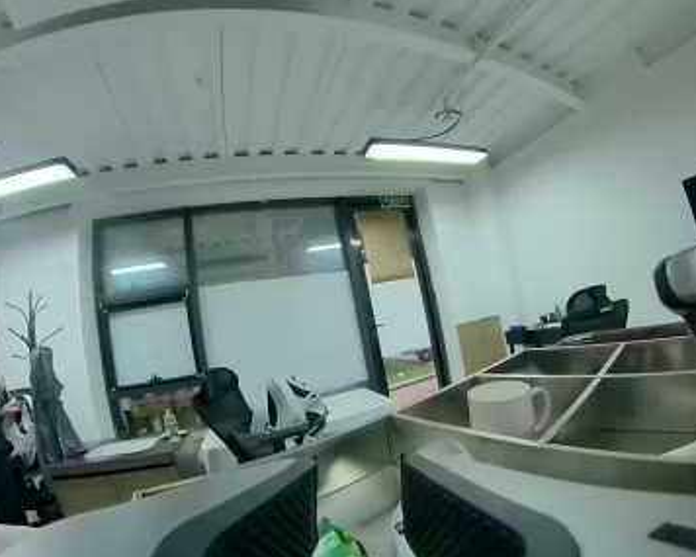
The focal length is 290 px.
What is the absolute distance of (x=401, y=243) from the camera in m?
3.794

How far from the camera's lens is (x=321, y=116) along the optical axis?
2528 mm

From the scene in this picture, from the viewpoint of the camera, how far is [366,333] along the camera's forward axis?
3.275 metres

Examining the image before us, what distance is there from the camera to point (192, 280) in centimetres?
280.8

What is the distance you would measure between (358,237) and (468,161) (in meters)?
1.503

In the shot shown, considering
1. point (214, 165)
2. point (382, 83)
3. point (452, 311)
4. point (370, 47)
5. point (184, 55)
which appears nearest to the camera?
point (184, 55)

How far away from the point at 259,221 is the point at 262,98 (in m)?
1.377

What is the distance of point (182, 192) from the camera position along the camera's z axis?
2.767 m

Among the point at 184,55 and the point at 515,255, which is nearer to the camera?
the point at 184,55

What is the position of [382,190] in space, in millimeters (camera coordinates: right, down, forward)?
(433, -1140, 3754)

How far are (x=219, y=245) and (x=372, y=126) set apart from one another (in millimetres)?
1972

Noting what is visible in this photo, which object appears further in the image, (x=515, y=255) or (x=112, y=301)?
(x=515, y=255)

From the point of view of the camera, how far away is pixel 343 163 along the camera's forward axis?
324.1cm

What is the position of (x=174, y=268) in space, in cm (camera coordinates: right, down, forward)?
(-174.8, -12.3, 279.3)

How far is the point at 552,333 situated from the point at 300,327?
8.776 ft

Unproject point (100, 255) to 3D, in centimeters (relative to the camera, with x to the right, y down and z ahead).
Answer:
(-249.7, -28.6, 254.2)

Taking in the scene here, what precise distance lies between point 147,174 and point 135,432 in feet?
7.328

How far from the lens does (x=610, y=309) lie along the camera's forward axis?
1.361 metres

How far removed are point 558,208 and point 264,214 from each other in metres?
3.440

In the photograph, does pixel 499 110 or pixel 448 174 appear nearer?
pixel 499 110

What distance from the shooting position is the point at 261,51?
1.695 metres

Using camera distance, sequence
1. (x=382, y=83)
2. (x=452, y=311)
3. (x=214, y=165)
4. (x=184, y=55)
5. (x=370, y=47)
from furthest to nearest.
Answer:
(x=452, y=311) > (x=214, y=165) > (x=382, y=83) > (x=370, y=47) > (x=184, y=55)

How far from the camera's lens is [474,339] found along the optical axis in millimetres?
3525
